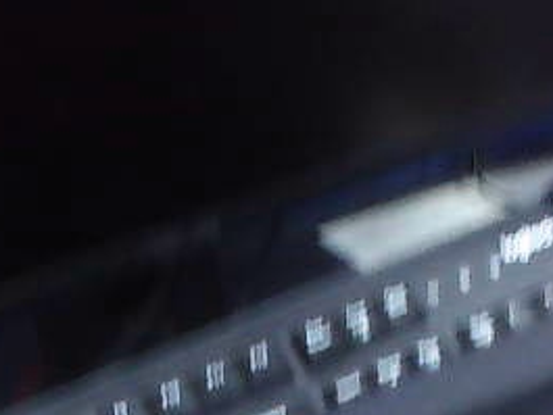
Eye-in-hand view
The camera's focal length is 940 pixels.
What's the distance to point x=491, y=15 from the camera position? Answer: Approx. 0.316 metres
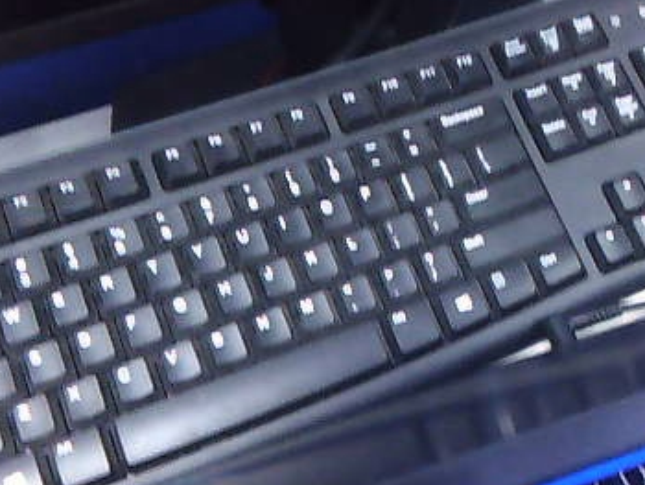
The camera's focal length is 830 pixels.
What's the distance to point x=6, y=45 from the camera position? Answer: Approx. 0.298 metres
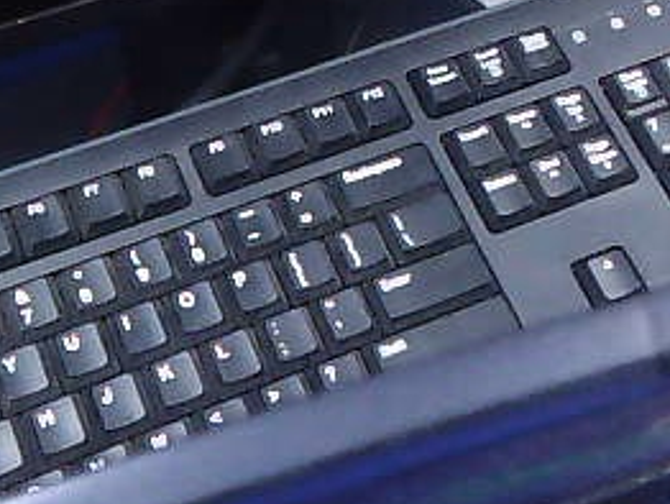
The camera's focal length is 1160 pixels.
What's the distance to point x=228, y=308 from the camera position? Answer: Approx. 0.370 metres
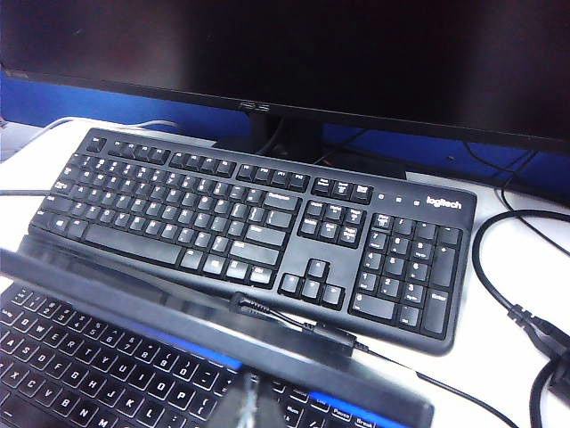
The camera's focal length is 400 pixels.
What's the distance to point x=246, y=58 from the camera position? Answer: Approx. 0.324 metres
